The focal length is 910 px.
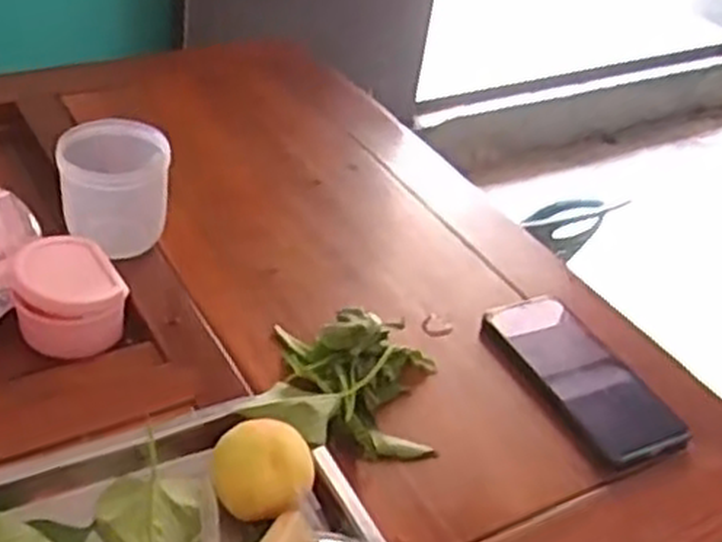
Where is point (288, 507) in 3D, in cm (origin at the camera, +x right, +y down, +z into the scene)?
(-4.3, 14.1, 54.1)

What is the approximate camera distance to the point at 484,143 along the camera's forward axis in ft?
7.782

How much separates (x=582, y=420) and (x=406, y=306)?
172 mm

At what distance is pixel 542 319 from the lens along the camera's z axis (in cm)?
74.5

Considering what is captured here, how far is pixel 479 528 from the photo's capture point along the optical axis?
1.937 feet

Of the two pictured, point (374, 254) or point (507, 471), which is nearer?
point (507, 471)

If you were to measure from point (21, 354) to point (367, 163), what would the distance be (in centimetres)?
39.7

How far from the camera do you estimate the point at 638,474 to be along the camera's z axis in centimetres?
66.0

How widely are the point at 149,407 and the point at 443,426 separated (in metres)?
0.211

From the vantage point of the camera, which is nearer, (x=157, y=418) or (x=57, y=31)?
(x=157, y=418)

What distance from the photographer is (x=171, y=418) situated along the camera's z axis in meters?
0.626

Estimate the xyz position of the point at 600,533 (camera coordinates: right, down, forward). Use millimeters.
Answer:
(155, 171, 606)

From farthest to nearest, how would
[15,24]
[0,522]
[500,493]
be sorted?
[15,24] → [500,493] → [0,522]

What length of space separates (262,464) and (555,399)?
0.823 feet

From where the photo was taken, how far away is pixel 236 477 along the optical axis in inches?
21.50

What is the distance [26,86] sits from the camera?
982 millimetres

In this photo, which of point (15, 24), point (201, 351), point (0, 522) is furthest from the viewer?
point (15, 24)

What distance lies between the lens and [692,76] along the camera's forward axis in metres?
2.728

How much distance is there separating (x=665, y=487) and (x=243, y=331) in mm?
326

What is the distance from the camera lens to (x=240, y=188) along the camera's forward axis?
859mm

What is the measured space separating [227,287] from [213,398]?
0.130m

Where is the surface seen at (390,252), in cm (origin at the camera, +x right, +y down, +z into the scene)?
(2.6, -1.6, 82.7)

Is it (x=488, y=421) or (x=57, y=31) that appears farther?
(x=57, y=31)
